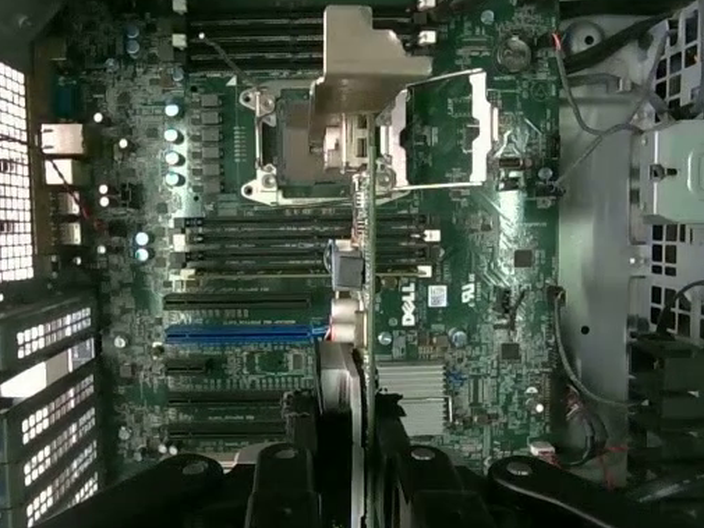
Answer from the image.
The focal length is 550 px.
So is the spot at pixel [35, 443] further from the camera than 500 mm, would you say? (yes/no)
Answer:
no
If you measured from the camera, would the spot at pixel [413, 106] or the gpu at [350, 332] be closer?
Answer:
the gpu at [350, 332]
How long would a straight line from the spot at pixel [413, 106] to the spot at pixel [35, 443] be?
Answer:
roughly 274 mm
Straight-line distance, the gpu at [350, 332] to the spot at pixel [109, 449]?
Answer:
roughly 258 mm
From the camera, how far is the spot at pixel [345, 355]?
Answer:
roughly 152 mm
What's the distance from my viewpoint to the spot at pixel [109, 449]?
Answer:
roughly 339 mm
